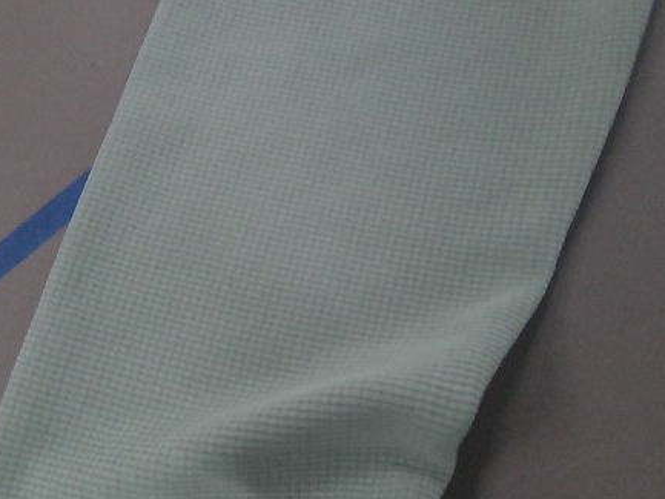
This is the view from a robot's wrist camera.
Would you say the spot at pixel (x=120, y=46) lies more than 4 inches from where the camera is?
yes

Camera distance of the spot at pixel (x=5, y=472)? I need it in inches.
The depth is 7.2 inches.

For this image, determine the depth of the spot at pixel (x=205, y=68). I need it in inches.
8.7 inches, roughly.

